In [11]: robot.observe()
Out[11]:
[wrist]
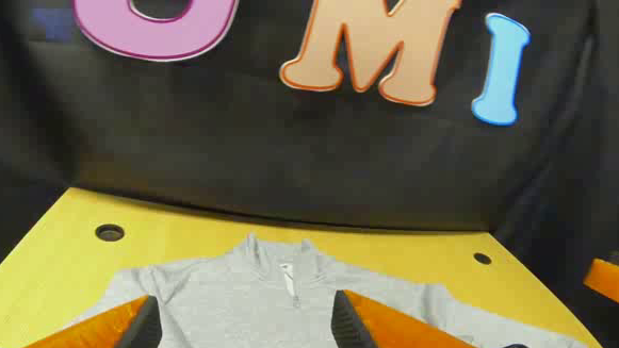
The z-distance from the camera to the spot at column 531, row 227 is 77.6 centimetres.
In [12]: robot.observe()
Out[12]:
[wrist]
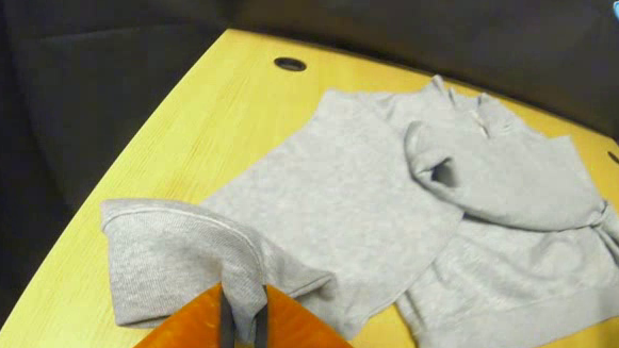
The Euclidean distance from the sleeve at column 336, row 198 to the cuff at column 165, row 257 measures 17.4 centimetres.
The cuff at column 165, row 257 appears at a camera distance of 14.9 centimetres.
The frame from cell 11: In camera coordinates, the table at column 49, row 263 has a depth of 37.3 centimetres.
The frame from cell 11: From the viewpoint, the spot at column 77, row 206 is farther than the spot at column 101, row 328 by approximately 41.9 centimetres.
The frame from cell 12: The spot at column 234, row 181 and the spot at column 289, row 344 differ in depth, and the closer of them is the spot at column 289, row 344.
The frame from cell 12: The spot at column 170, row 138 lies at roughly 32.3 centimetres from the camera.
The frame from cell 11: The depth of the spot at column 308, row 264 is 54.9 centimetres.
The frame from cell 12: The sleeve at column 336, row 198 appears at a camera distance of 29.6 centimetres.
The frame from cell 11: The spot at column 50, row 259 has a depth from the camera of 38.0 centimetres.
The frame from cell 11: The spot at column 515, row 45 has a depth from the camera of 58.0 centimetres.
